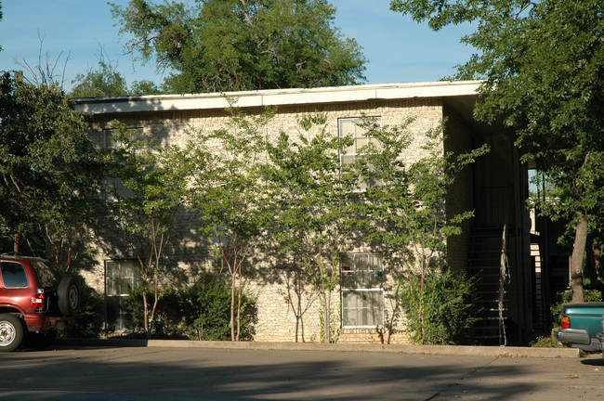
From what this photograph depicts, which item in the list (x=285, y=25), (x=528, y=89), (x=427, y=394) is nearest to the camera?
(x=427, y=394)

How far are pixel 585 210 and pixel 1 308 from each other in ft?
44.2

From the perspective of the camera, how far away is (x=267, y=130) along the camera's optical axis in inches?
765

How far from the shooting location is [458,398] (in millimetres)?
9719

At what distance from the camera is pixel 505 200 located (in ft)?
78.7

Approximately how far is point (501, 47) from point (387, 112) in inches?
136

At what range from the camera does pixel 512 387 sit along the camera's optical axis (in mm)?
10680

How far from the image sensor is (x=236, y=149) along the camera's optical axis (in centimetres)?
1914

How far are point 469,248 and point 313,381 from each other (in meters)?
12.0

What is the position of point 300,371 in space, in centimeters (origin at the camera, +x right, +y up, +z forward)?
(-2, -298, 1247)

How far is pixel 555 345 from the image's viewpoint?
52.3 feet

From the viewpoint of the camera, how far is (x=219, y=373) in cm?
1212

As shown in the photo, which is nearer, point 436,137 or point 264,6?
point 436,137

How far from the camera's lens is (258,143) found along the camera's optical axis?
17.5 m

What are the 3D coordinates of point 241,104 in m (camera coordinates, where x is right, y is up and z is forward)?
(-1.62, 2.56, 19.06)

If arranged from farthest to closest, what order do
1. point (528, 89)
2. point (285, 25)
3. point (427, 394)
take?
point (285, 25)
point (528, 89)
point (427, 394)

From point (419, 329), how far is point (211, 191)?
595 centimetres

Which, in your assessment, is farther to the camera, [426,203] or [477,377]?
[426,203]

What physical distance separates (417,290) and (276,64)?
1050 inches

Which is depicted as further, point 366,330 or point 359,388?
point 366,330

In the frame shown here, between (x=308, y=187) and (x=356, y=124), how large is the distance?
89.6 inches

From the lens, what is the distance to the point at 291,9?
41750 millimetres

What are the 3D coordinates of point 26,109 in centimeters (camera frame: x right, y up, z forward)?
(-659, 217, 1716)
